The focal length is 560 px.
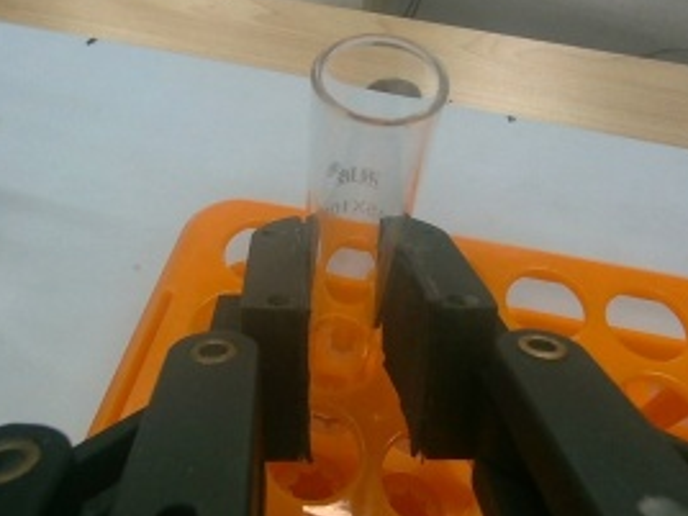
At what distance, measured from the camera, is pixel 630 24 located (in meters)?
1.649

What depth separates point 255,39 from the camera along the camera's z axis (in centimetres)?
31.0

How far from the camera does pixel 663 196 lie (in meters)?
0.227

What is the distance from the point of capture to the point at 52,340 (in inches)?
6.62

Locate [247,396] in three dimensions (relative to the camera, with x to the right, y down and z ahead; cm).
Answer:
(-1.1, 1.6, 6.3)

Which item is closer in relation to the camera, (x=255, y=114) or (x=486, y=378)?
(x=486, y=378)

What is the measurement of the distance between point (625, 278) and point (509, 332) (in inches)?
2.92

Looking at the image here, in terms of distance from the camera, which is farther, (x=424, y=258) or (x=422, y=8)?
(x=422, y=8)

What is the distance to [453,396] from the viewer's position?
0.262 feet

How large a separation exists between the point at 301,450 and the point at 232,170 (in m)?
0.157

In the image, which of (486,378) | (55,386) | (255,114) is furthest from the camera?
(255,114)

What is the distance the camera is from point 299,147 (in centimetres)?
23.0

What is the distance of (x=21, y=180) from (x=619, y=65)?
0.304 meters

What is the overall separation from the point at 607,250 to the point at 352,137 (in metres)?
0.166

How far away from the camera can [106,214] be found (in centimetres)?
20.1

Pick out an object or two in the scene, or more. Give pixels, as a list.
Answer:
- clear glass test tube [376,129]
- orange rack [661,311]

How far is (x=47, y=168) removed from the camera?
0.213 metres

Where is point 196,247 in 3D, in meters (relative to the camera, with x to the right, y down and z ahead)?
(-0.036, -0.002, 0.134)
